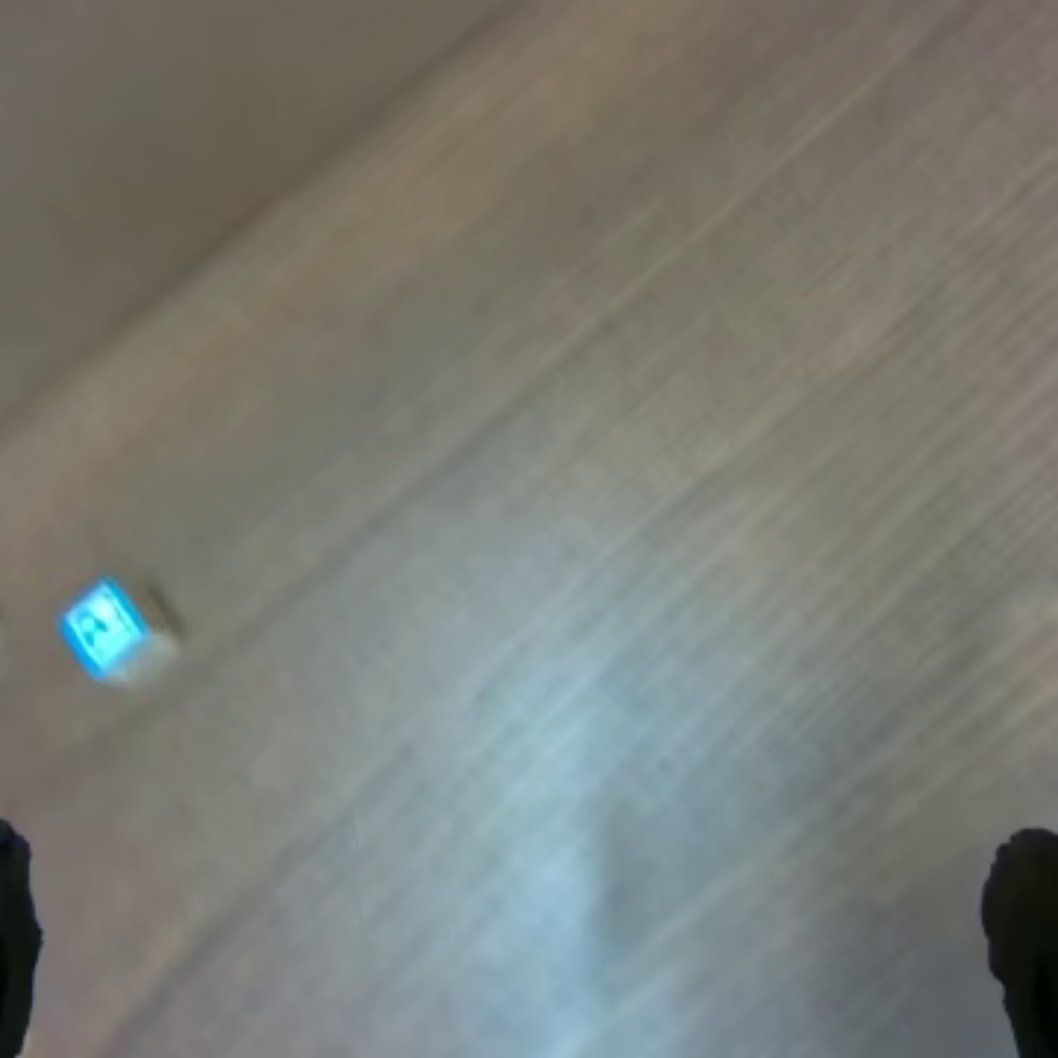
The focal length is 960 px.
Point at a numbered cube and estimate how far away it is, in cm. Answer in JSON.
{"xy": [119, 633], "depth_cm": 39.5}
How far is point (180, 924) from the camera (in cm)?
38.7
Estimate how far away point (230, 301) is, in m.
0.467
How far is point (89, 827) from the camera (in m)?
0.404
